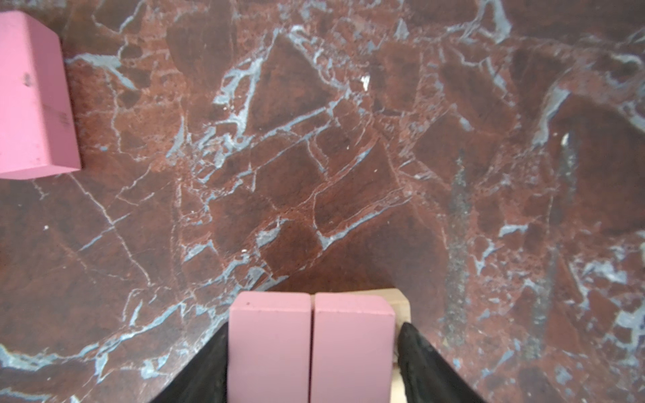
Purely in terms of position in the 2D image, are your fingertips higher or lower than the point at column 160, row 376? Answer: In the 2D image, the fingertips appear higher than the point at column 160, row 376.
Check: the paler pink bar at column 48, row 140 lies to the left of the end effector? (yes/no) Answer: yes
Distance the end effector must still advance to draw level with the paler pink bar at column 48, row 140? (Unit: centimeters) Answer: 3.6 centimeters in the pointing direction.
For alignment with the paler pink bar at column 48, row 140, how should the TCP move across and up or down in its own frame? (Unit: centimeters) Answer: Move the gripper 11.0 centimeters to the left and 6.7 centimeters up.
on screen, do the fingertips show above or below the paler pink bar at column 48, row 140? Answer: The fingertips appear below the paler pink bar at column 48, row 140 in the 2D image.
